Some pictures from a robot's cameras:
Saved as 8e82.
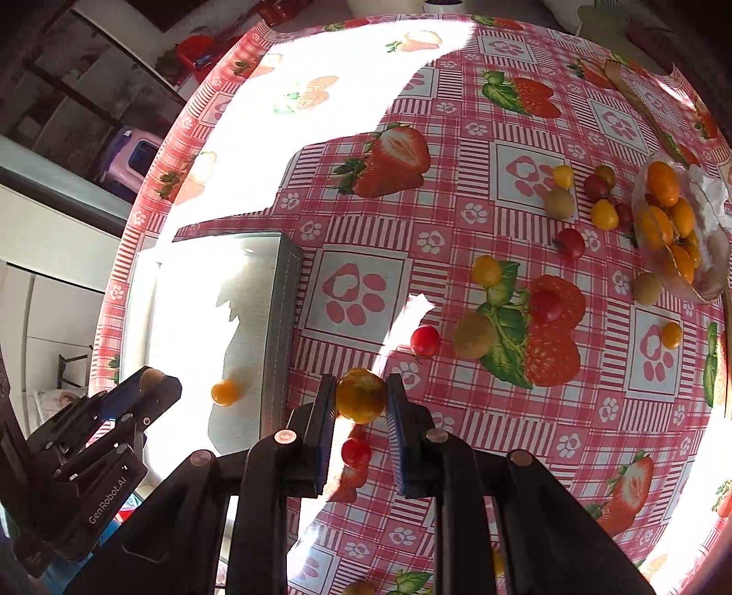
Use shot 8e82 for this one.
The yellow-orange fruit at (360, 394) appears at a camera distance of 110 millimeters.
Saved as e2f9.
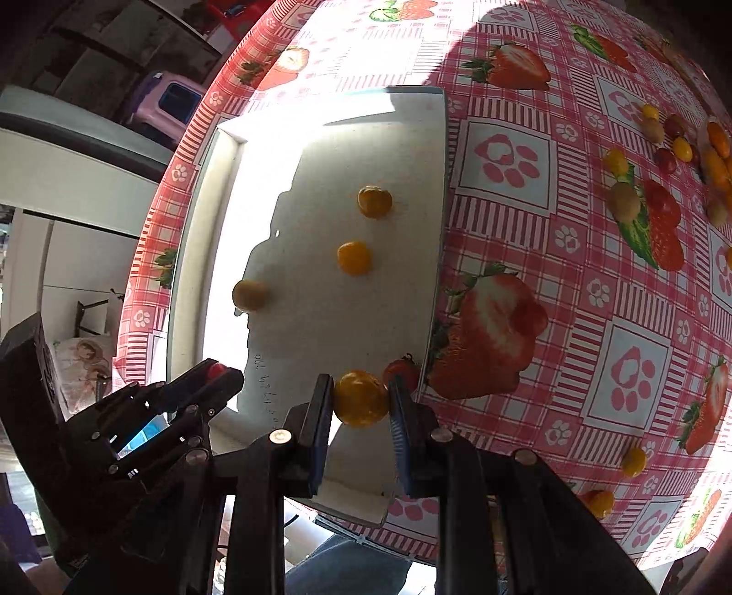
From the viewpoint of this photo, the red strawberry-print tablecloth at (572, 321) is 138 millimeters away.
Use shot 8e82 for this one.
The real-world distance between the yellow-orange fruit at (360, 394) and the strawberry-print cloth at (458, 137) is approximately 220 millimeters.
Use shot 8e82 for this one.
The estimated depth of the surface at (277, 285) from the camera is 181 millimeters.
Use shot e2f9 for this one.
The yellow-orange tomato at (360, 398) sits 110 millimeters from the camera.
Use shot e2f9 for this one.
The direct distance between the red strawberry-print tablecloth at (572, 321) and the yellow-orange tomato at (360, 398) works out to 138 millimeters.
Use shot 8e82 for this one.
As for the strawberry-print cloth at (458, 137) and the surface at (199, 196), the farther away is the surface at (199, 196).
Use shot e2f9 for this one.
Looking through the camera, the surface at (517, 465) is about 60 millimeters away.
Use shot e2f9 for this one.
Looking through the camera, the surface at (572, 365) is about 136 millimeters away.
